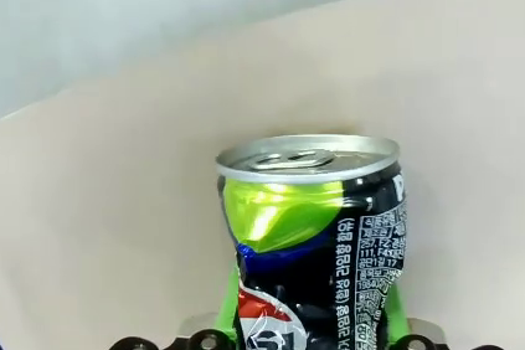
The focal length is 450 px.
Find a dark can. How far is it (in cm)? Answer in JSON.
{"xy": [312, 201], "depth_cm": 10.7}
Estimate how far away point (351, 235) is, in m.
0.108
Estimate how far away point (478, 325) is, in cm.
17.1
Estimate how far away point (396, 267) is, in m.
0.114
